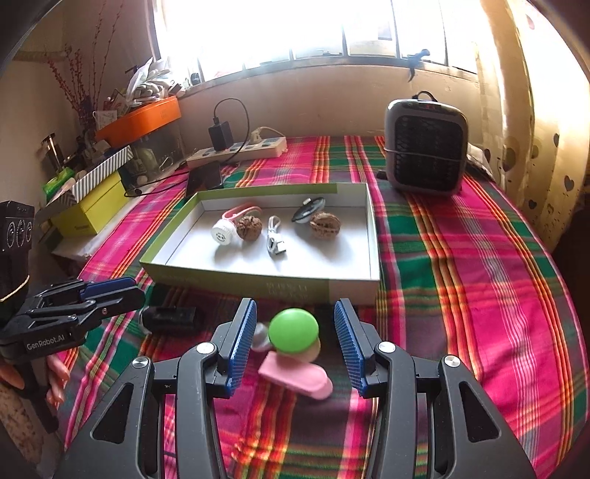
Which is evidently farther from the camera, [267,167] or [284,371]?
[267,167]

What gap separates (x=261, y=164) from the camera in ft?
1.422

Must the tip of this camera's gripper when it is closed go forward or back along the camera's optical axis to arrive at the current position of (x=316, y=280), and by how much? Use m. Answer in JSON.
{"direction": "forward", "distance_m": 0.035}

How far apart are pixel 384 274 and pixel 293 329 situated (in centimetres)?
10.4

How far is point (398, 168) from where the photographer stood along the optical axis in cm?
27.0

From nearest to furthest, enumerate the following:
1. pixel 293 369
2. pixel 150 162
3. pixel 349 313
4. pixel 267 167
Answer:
pixel 349 313 → pixel 293 369 → pixel 267 167 → pixel 150 162

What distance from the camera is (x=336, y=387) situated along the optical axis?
13.3 centimetres

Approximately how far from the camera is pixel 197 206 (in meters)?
0.310

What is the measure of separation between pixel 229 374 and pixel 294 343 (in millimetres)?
71

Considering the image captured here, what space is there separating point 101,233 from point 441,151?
2.086ft

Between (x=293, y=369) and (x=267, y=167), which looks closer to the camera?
(x=293, y=369)

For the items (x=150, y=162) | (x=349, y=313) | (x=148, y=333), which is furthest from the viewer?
(x=150, y=162)

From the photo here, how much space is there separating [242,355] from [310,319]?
7.0cm

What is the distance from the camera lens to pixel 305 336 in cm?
13.7

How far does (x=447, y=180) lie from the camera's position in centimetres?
24.1

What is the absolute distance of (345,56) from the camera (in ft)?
1.332

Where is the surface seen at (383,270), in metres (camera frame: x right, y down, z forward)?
(0.085, 0.021, 0.201)

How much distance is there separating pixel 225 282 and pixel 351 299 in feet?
0.349

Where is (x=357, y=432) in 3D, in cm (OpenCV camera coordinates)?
(4.2, 12.0, 10.6)

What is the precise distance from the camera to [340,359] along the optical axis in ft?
0.489

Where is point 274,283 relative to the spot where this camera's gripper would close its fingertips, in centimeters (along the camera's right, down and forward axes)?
(-1.6, -0.8, 4.8)

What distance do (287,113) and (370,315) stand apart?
561 millimetres

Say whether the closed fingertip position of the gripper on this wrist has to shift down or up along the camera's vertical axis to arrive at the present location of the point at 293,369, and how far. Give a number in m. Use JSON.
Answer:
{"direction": "down", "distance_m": 0.040}

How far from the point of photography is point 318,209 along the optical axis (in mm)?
246

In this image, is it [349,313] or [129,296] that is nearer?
[349,313]

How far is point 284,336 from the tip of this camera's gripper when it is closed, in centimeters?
2.5

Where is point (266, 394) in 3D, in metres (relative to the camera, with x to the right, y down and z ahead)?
(-0.019, 0.104, 0.135)
